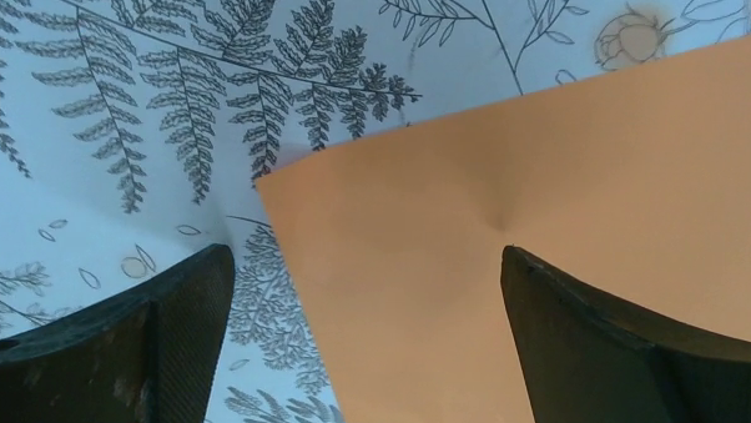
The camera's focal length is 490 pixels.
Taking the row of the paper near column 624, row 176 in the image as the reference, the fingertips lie below it.
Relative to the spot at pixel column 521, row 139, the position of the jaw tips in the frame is lower.
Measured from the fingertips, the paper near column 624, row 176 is 8.8 centimetres away.
